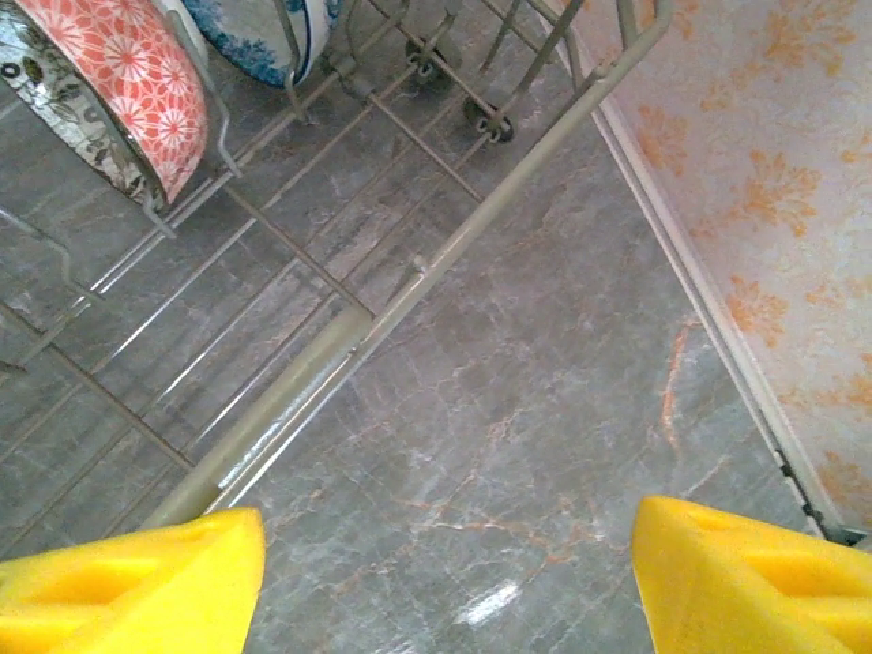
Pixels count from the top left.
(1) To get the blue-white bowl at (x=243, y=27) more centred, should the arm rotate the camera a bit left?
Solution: yes
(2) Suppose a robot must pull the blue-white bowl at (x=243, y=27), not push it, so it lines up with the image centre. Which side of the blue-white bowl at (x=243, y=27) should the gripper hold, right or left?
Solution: right
